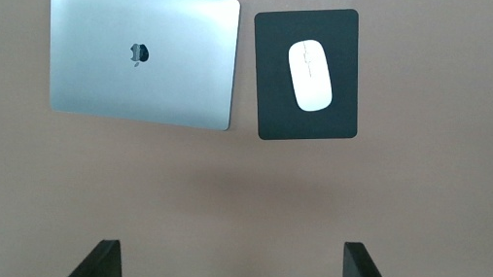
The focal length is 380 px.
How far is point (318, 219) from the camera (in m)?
0.652
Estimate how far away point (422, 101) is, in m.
0.609
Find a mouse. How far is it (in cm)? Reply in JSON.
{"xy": [306, 54], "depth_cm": 59.7}
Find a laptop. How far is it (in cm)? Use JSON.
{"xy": [138, 54], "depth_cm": 60.5}
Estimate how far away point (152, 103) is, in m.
0.619
